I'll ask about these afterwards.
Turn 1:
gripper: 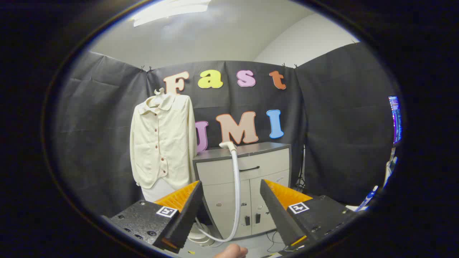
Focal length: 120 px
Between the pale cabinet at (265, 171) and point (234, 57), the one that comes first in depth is the pale cabinet at (265, 171).
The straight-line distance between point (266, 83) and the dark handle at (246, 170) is 39.4 in.
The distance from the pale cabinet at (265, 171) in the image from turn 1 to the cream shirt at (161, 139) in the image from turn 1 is 23.5 in.
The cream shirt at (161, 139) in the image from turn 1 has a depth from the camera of 21.7 in.
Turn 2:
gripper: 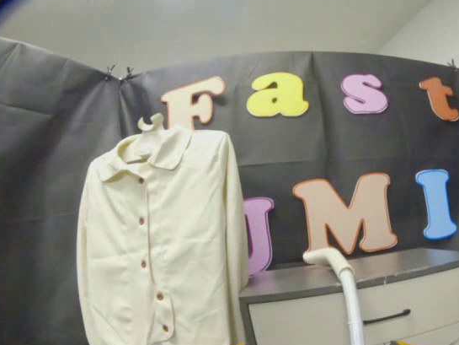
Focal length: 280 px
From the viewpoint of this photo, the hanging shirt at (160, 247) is 22.0 in away.
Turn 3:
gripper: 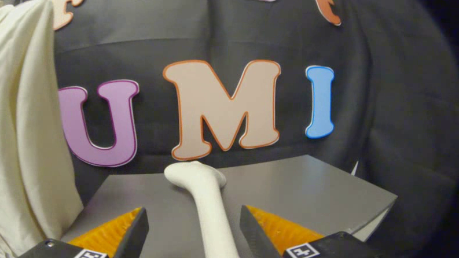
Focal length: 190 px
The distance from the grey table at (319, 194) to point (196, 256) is 9.4 in.
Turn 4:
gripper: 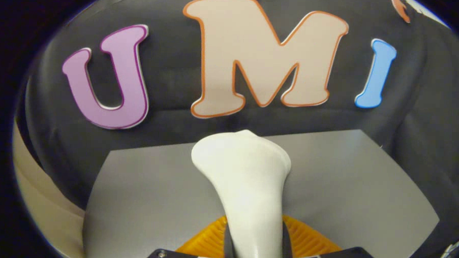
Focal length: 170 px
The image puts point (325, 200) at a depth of 6.0 in.
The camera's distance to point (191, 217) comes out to 5.9 in.
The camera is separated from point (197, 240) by 3.5 in.
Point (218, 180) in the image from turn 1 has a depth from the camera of 21.3 in.
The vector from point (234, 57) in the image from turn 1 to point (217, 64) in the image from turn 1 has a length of 61.3 in.
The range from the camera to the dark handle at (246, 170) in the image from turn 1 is 22.1 in.
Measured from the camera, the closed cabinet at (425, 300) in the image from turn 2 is 14.9 in away.
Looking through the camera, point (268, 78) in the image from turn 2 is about 43.1 in away.
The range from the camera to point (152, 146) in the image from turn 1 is 21.1 in.
